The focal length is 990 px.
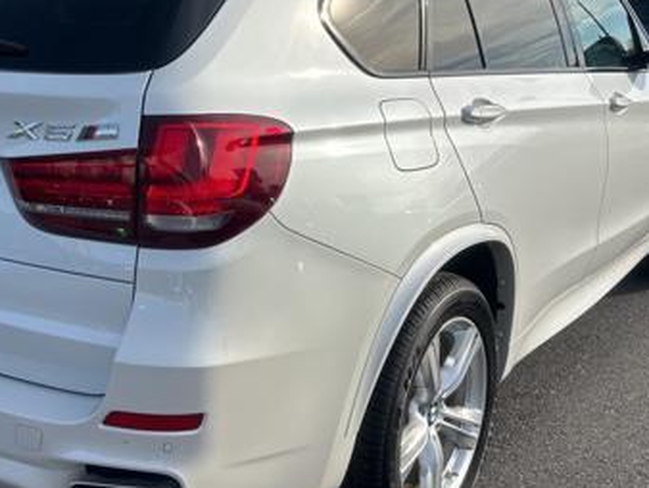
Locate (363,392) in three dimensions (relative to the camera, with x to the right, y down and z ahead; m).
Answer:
(0.09, 0.37, 2.48)

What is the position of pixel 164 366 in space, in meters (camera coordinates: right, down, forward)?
(-0.34, 0.26, 2.06)

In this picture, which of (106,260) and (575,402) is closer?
(106,260)

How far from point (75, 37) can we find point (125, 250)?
0.52 metres

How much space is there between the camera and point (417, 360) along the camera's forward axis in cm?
267

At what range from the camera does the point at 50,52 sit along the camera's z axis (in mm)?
2195

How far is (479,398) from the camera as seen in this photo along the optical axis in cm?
314

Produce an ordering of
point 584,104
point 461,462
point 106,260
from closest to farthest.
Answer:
point 106,260 → point 461,462 → point 584,104

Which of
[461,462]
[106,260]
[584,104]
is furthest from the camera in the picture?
[584,104]

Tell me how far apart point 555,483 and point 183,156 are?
1.96 meters

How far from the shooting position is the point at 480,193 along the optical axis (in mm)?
2881

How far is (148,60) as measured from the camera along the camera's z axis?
211 centimetres

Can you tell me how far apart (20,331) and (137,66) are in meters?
0.65

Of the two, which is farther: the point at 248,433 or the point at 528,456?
the point at 528,456

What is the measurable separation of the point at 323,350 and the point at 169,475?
45cm

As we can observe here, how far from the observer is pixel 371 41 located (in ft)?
8.47

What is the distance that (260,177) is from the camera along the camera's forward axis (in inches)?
84.3

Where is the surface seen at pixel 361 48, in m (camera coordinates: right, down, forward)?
(0.09, -0.50, 2.53)

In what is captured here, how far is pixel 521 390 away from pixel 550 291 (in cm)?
67

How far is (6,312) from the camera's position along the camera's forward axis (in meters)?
2.20

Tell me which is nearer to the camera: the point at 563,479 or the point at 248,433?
the point at 248,433

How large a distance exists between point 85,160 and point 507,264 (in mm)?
1557

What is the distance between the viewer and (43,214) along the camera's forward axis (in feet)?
6.98
